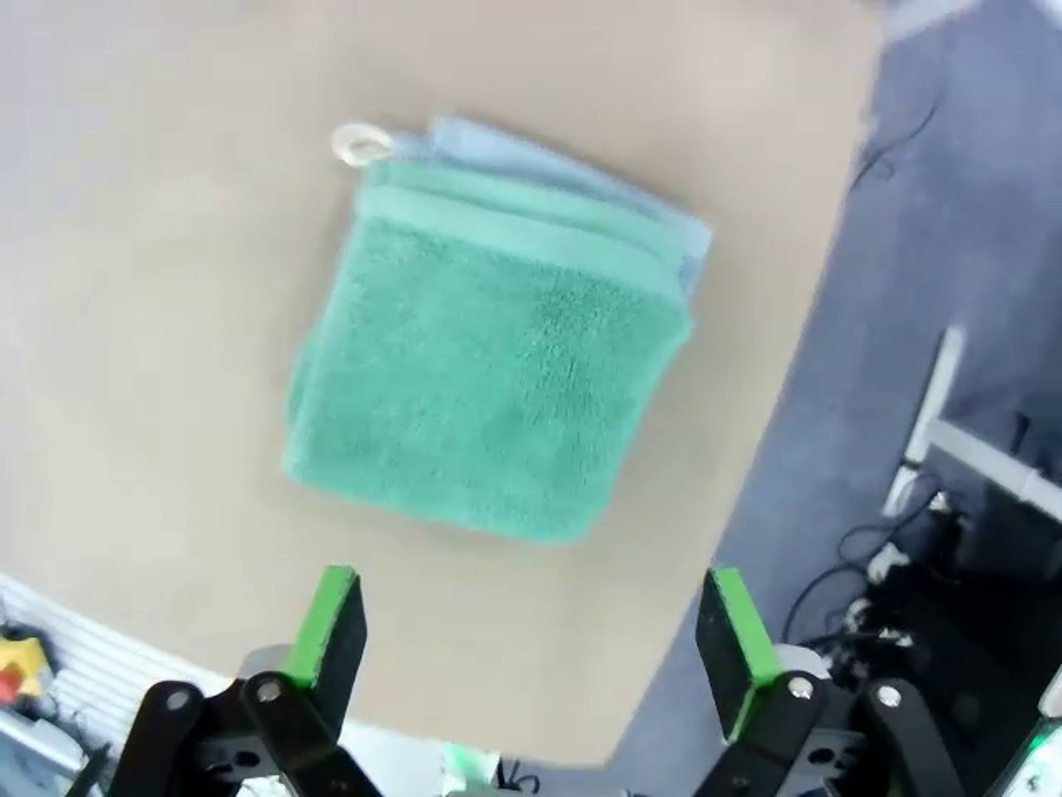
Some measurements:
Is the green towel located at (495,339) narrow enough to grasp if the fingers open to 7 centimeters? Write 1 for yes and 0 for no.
0
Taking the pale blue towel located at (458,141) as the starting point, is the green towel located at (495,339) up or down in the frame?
down
